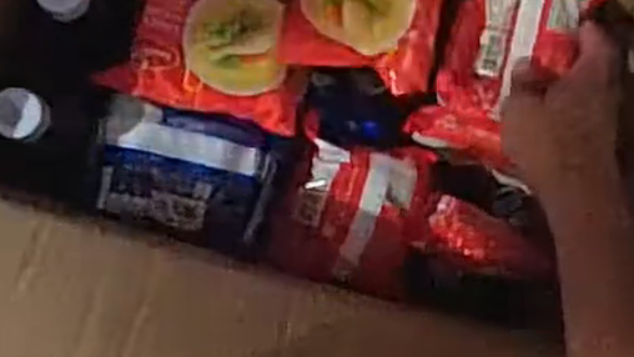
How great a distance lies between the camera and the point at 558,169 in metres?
0.536

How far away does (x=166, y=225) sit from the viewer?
23.58 inches

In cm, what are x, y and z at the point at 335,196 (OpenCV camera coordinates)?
(1.3, 1.2, 63.9)

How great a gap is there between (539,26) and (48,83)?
336mm

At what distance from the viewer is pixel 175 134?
1.973 ft

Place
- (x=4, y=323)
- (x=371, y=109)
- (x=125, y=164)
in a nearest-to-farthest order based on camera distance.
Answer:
(x=4, y=323) < (x=125, y=164) < (x=371, y=109)

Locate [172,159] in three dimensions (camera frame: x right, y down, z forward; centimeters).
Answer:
(-9.1, -1.2, 60.0)

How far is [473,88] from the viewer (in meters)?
0.650

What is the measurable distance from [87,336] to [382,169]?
24.2 centimetres

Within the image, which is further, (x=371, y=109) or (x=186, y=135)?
(x=371, y=109)

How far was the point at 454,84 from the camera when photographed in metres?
0.655

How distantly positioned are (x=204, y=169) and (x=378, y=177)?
4.66 inches

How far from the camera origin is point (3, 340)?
468 millimetres

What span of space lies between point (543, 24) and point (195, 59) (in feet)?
0.777

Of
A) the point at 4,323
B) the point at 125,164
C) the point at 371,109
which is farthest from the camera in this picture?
the point at 371,109

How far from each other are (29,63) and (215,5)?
13.0 centimetres

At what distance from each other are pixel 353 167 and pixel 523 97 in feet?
0.409

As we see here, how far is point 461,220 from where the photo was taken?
0.633 meters

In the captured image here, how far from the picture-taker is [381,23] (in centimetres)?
61.5

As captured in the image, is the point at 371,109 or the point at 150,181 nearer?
the point at 150,181

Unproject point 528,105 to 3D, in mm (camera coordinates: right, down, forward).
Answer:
(132, -45, 578)

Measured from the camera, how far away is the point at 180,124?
0.602 meters

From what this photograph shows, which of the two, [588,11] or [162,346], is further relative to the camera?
[588,11]
